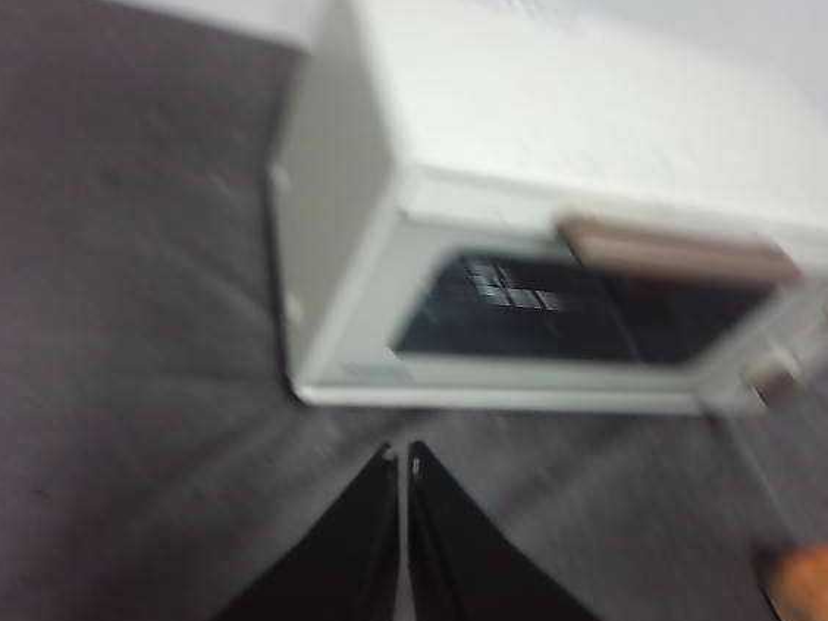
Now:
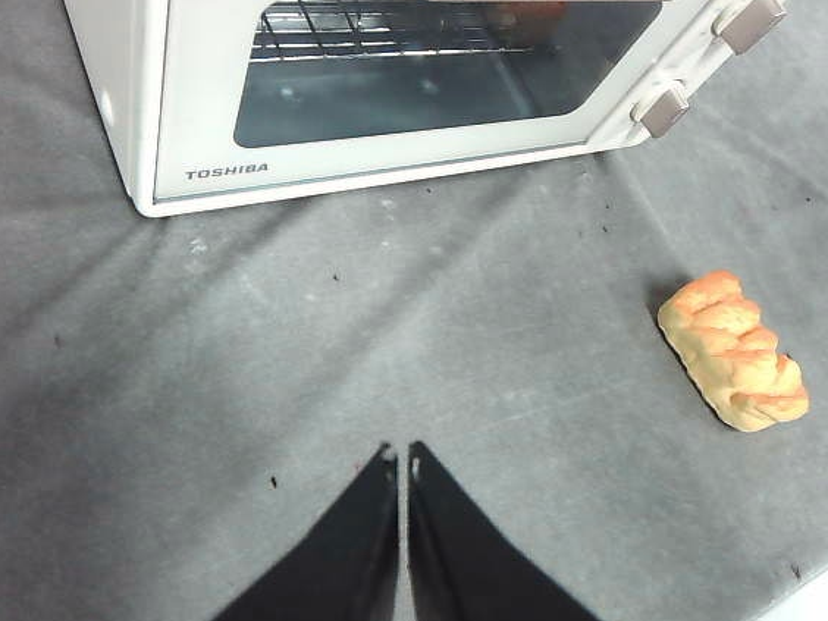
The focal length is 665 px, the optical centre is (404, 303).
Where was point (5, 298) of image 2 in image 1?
[167, 449]
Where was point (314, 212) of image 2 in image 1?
[436, 422]
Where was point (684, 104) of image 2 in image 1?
[793, 372]
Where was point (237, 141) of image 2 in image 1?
[389, 347]
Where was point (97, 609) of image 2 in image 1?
out of view
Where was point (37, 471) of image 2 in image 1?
[154, 613]
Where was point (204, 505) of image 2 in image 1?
out of view
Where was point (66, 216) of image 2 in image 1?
[230, 388]
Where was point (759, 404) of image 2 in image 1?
out of view
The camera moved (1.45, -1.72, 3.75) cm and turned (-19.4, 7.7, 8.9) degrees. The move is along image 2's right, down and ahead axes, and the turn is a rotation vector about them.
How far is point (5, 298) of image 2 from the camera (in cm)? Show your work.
In image 1: (167, 449)
Lens distortion: small
Without the rotation = (167, 449) rotated by (19.4, -7.7, -8.9) degrees = (77, 267)
Shift in x = 77 - 5 = 72 px
Pixels from centre = 77 - 404 = -327 px
Depth = (focal length * move right - pixels from centre * move ahead) / shift = (665 * 1.45 - (-327) * 3.75) / 72 = (964.25 - (-1226.25)) / 72 = 2190.5 / 72 = 30.4 cm
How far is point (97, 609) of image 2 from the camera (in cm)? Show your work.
In image 1: out of view, so can't triangulate
Estimated depth ≈ 26.9 cm
